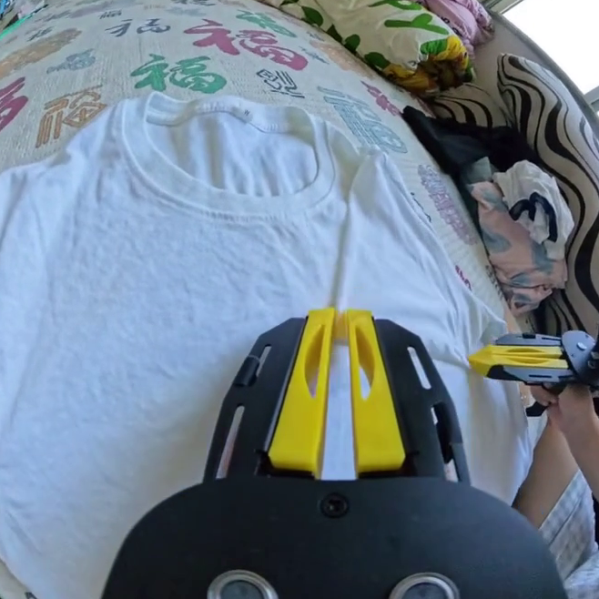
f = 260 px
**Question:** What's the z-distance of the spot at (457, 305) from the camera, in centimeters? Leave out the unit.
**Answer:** 35

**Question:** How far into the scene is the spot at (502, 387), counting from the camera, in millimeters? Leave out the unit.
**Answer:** 350

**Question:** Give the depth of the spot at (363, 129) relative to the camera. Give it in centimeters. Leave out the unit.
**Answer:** 43

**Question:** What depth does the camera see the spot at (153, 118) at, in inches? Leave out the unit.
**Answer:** 8

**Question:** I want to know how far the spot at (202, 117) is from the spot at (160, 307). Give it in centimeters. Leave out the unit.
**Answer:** 21

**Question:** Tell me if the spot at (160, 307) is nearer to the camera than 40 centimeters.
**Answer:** yes

